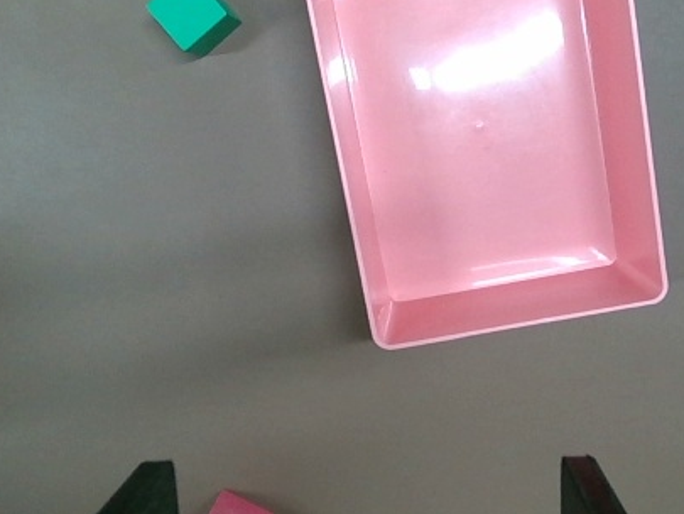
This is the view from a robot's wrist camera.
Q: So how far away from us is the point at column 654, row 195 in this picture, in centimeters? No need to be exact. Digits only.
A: 48
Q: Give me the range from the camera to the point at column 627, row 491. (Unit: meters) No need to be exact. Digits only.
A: 0.65
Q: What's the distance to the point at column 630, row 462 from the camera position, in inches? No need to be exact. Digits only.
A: 25
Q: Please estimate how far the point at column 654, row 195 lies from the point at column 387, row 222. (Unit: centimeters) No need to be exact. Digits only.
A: 24
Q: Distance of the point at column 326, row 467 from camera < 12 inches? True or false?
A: False
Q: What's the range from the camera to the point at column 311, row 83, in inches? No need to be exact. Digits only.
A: 23
